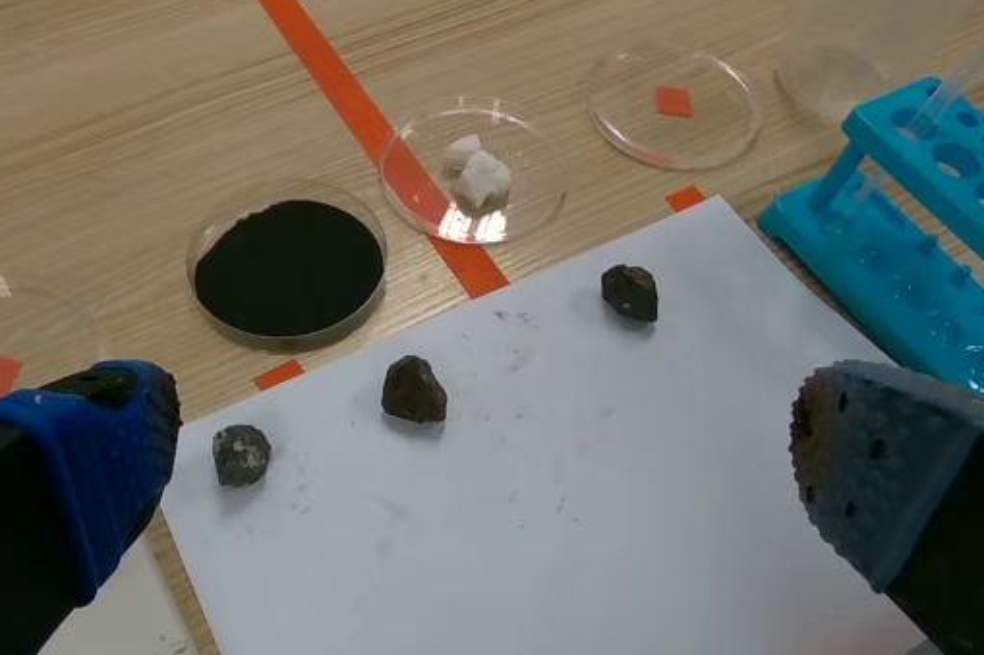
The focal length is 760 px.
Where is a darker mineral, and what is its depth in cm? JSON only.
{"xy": [412, 395], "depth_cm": 30.0}
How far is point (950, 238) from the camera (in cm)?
37.0
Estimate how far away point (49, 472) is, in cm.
8.5
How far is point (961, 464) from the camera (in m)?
0.080
